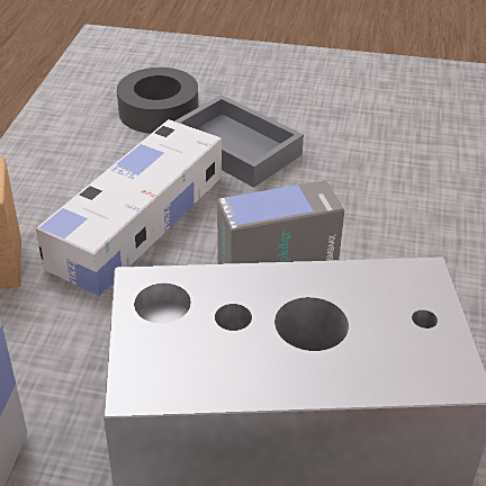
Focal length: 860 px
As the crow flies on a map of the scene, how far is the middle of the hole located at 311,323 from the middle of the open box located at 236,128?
8.8 inches
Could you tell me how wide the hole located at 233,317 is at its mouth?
0.6 inches
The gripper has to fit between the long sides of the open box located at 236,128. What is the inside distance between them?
1.5 inches
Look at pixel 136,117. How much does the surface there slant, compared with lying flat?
90 deg
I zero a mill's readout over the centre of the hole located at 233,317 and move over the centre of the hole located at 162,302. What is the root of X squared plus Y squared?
1.2 inches
